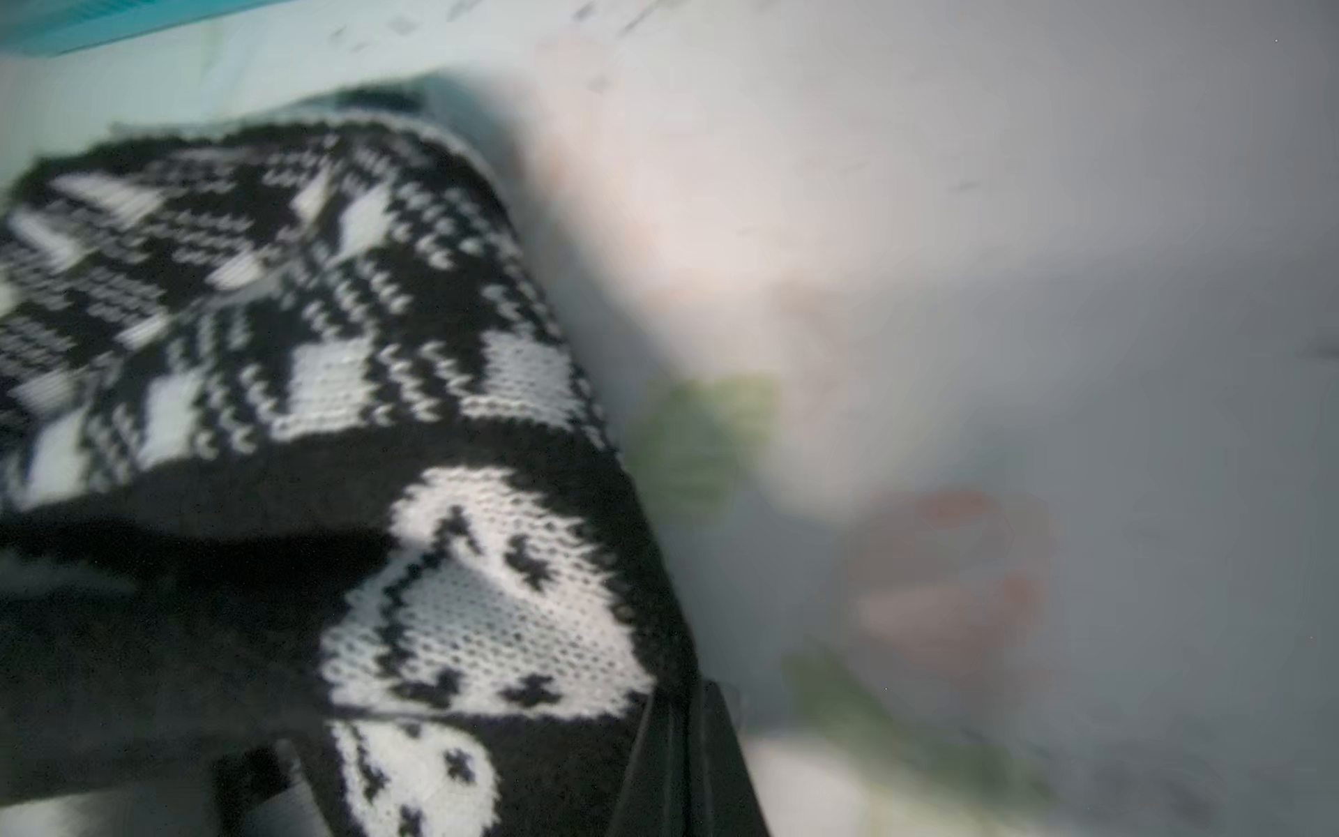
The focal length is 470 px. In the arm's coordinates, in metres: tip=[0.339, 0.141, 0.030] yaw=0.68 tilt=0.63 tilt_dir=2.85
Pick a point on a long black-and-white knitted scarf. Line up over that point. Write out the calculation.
Long black-and-white knitted scarf: pixel (388, 385)
Where the gripper would land: (700, 664)
Error right in the image ≈ -0.051 m
Error up in the image ≈ 0.058 m
Image right, in the arm's axes = (cos(yaw), sin(yaw)) = (cos(0.68), sin(0.68)) = (0.778, 0.629)
Image up, in the arm's axes = (-sin(yaw), cos(yaw)) = (-0.629, 0.778)
Move = error right × image right + error up × image up = -0.051 × (0.778, 0.629) + 0.058 × (-0.629, 0.778) = (-0.076, 0.013) m
Target = tip + move = (0.339, 0.141) + (-0.076, 0.013) = (0.263, 0.154) m
Distance to move = √((-0.076)² + 0.013²) = 0.077 m
Lined up to begin with (within 0.02 m)? 0.077 ≥ 0.02, so no
